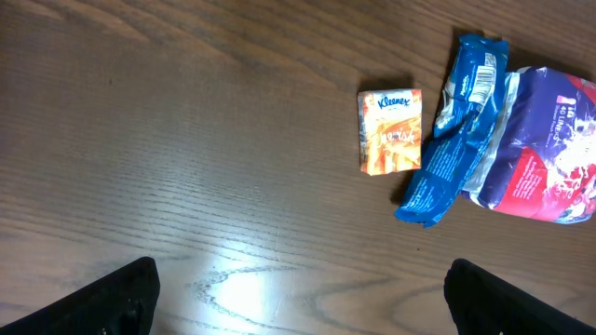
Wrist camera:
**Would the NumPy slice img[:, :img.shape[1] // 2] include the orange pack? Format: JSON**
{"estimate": "no"}

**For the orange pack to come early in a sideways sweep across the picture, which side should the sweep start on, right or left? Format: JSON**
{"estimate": "right"}

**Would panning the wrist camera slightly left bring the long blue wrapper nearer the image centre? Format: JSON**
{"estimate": "no"}

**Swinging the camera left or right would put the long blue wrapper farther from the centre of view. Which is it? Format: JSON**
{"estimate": "left"}

